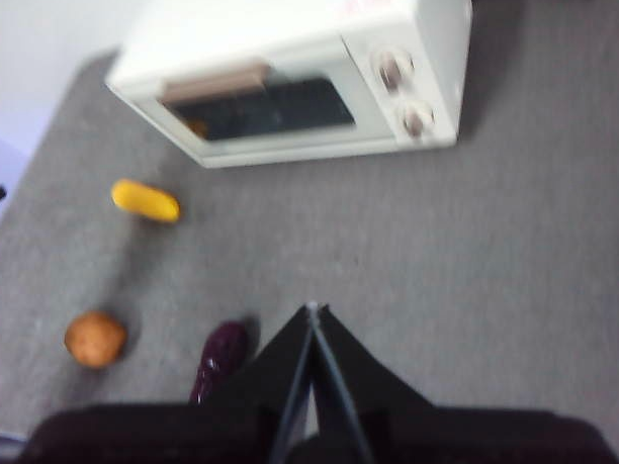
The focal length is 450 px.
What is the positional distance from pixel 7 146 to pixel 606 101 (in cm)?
166.2

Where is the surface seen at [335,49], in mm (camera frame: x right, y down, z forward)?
(22, -159, 396)

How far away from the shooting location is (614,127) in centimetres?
44.3

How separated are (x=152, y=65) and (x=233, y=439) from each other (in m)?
0.51

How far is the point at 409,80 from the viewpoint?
1.349 ft

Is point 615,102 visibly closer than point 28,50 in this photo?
Yes

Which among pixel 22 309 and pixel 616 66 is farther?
pixel 22 309

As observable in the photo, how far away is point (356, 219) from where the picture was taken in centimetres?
53.4

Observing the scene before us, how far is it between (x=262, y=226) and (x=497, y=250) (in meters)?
0.29

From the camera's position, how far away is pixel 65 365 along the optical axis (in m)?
0.65

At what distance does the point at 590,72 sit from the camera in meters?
0.48

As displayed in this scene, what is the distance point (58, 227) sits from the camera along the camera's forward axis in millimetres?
798

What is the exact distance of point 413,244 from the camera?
488 mm

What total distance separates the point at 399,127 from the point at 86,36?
2.753ft

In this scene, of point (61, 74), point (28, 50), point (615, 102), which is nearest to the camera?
point (615, 102)

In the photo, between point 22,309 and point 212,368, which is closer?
point 212,368

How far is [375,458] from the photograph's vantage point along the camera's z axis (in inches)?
2.58

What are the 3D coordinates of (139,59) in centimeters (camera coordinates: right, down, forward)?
(-19.0, -19.4, 51.5)

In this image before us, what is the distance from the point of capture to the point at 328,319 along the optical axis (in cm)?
11.7

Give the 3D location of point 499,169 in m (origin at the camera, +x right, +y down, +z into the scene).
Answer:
(0.200, -0.066, 0.479)

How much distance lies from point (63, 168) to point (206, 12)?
1.768ft

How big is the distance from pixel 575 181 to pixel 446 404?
0.806ft

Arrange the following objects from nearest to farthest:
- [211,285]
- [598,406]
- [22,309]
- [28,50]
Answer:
[598,406] < [211,285] < [22,309] < [28,50]
